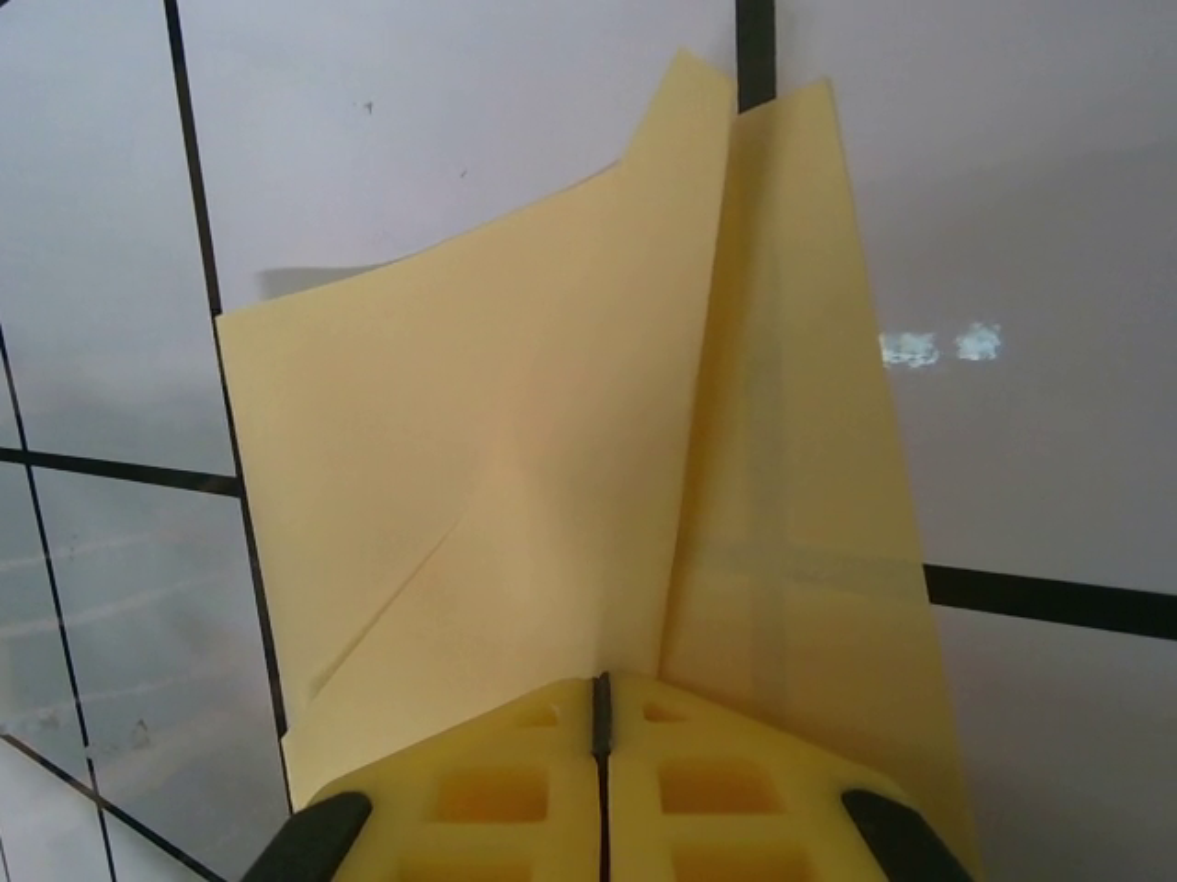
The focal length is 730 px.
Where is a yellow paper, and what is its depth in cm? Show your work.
Position in the image: (799, 616)
Edges: (682, 514), (906, 472)
Apparent span = sqrt((906 - 682)**2 + (514 - 472)**2) = 228 px
Physical span ~ 2.4 cm
Depth = focal length * physical span / apparent span = 730 * 2.4 / 228 = 7.7 cm
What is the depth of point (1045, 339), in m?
0.061
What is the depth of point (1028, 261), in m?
0.061
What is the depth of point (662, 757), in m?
0.069
